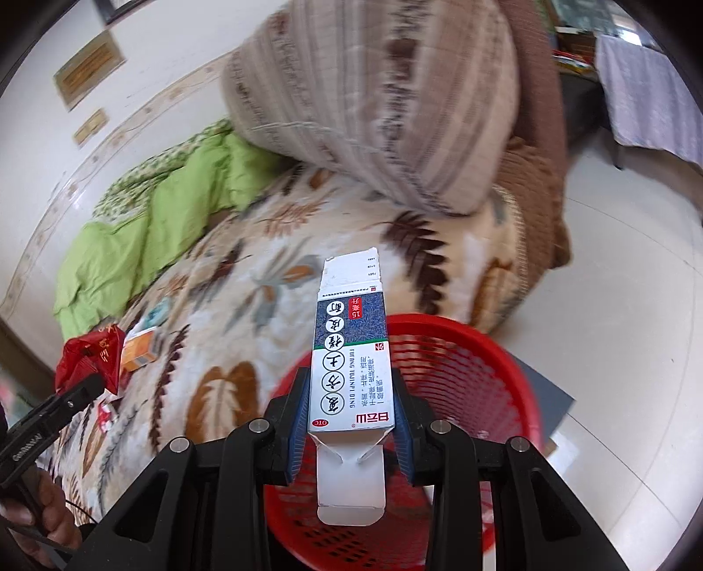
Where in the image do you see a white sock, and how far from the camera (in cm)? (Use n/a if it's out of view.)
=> n/a
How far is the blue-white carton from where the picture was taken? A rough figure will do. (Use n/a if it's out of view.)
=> 11 centimetres
